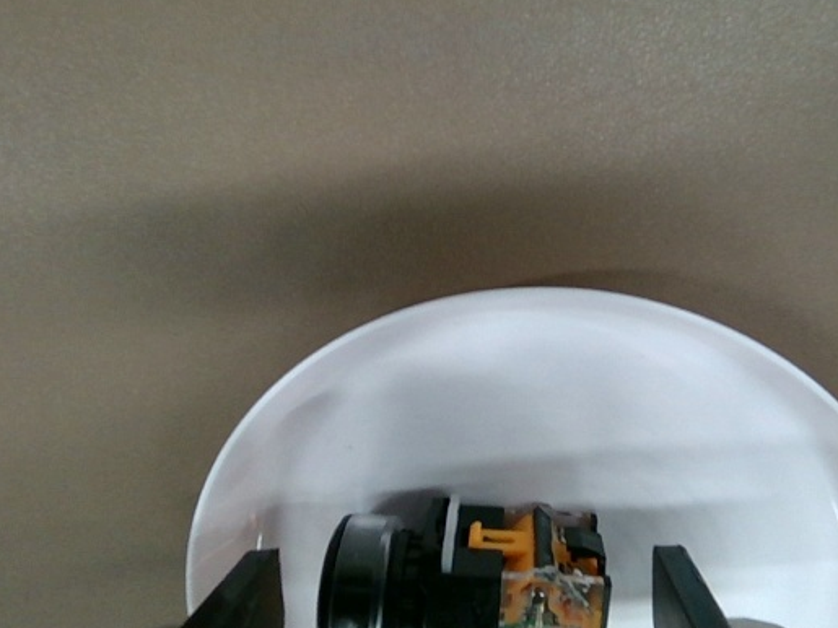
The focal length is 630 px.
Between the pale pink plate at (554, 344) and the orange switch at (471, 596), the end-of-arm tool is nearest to the orange switch.
